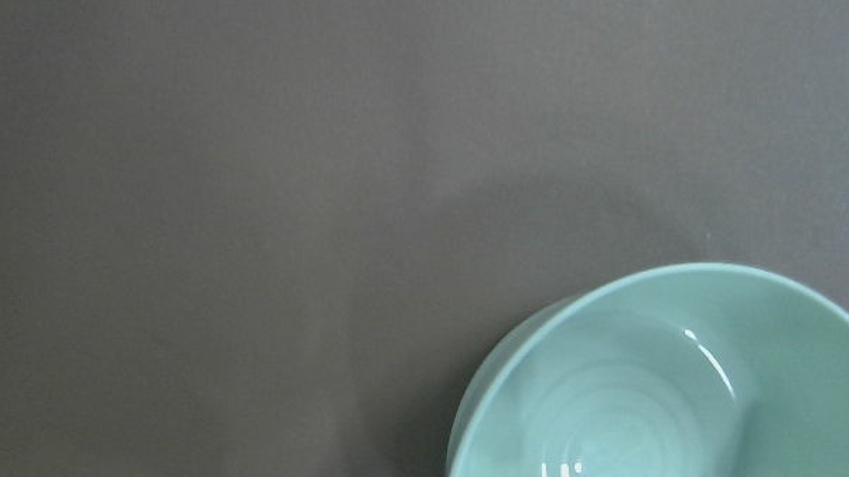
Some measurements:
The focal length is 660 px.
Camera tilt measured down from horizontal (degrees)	80 degrees
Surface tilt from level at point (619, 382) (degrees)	2 degrees
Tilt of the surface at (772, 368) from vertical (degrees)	38 degrees
